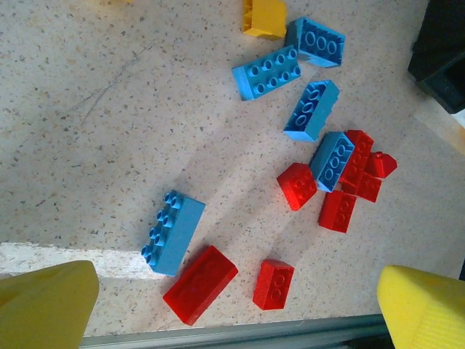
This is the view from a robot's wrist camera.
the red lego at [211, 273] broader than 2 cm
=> yes
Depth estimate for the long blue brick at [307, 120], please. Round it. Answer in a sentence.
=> The long blue brick at [307, 120] has a depth from the camera of 29 cm.
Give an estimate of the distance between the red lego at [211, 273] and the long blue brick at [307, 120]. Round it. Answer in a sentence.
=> The real-world distance between the red lego at [211, 273] and the long blue brick at [307, 120] is approximately 18 cm.
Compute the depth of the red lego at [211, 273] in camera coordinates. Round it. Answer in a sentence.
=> In camera coordinates, the red lego at [211, 273] has a depth of 25 cm.
